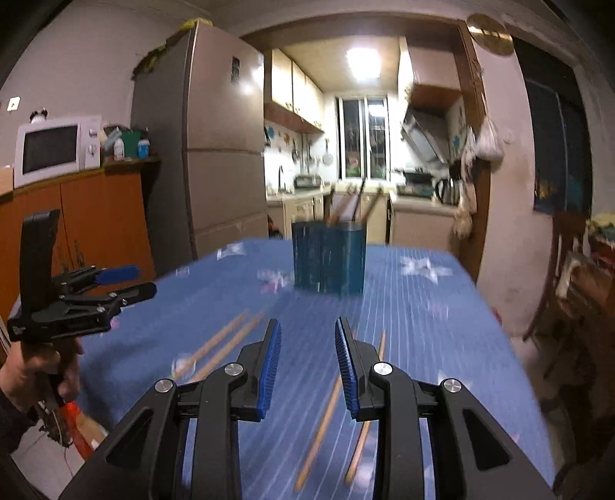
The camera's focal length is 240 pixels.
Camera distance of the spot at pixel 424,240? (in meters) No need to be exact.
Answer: Depth: 1.49 meters.
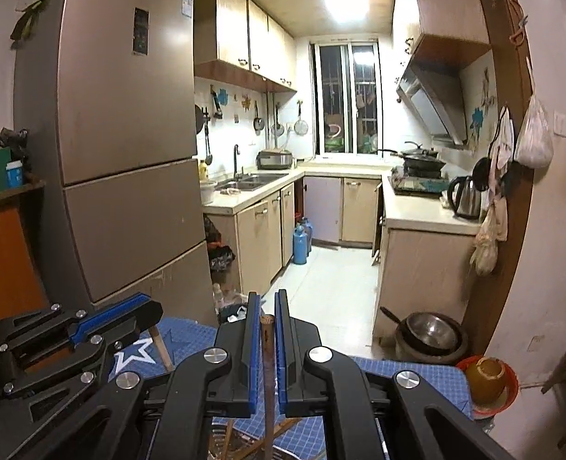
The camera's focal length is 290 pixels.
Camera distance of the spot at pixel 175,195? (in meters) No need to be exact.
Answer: Depth: 0.97 meters.
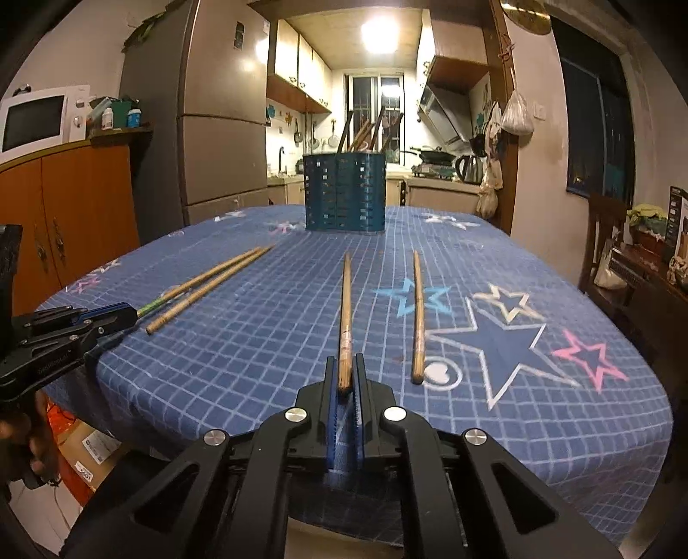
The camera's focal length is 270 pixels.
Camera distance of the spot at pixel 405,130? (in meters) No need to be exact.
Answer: Depth: 2.94 meters.
